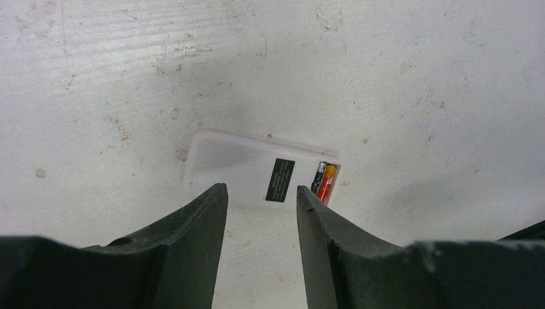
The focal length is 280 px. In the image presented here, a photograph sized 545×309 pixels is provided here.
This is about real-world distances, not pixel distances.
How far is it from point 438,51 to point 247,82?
0.600 ft

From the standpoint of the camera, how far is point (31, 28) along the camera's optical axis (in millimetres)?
167

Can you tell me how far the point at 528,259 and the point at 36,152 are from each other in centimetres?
24.5

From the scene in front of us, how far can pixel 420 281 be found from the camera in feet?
0.10

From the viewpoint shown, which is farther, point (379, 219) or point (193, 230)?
point (379, 219)

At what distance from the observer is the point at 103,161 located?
7.91 inches

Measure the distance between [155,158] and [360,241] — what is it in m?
0.18

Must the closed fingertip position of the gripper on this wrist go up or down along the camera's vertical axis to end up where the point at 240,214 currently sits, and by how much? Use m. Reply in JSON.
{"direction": "down", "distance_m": 0.033}

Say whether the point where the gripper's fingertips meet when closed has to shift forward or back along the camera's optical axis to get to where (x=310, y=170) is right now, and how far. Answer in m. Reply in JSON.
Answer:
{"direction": "forward", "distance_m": 0.085}

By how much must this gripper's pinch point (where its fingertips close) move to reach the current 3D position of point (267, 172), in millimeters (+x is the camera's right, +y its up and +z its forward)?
(2, 5, 72)

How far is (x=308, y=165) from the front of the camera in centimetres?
23.2

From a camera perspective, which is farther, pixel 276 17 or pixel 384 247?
pixel 276 17

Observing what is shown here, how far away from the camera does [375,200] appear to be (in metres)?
0.29

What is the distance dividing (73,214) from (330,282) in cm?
21.6

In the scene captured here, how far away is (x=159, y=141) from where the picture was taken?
0.682 feet

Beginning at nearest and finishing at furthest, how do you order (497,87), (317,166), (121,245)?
(121,245) → (317,166) → (497,87)

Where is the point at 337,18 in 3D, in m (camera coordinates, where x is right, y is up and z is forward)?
(0.053, 0.110, 0.219)

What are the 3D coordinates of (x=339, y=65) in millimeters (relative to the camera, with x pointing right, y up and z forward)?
(57, 76, 231)

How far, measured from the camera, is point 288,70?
0.22 m

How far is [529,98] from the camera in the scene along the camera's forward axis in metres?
0.31

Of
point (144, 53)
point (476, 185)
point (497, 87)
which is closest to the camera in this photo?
point (144, 53)

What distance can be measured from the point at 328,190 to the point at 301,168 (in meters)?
0.04

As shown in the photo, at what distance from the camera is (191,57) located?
197 mm

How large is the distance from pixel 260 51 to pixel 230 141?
0.235 ft

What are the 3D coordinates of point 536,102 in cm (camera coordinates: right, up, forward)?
(30.0, 6.3, 31.1)

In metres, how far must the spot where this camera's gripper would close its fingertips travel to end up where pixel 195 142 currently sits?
0.08
